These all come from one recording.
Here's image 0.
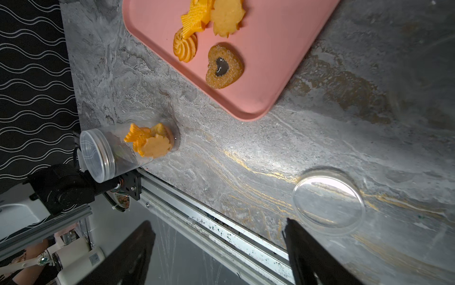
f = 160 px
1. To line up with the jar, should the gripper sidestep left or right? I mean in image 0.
left
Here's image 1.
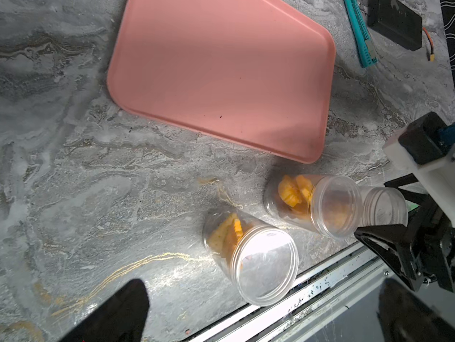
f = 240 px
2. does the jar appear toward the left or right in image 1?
right
